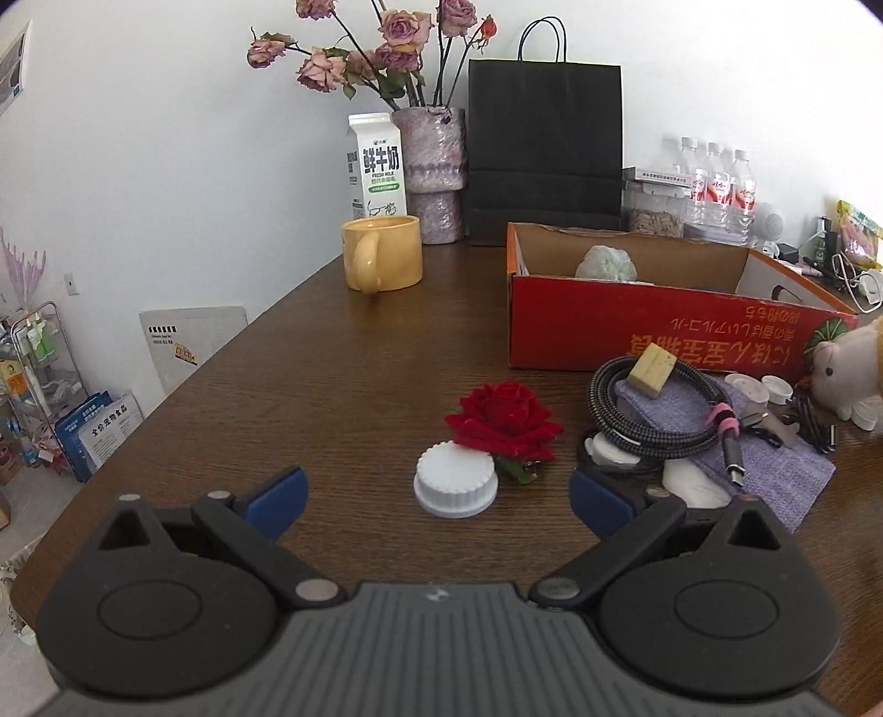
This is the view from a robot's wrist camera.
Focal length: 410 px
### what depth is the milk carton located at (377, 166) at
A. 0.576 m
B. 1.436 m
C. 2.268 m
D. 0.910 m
A

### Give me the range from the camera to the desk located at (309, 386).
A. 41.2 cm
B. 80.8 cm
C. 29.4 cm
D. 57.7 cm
C

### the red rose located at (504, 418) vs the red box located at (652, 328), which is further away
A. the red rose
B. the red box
B

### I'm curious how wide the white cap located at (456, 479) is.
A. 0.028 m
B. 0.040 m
B

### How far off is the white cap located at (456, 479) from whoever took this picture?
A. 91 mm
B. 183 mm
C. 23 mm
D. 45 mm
B

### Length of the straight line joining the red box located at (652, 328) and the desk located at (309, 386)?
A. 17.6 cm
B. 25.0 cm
B

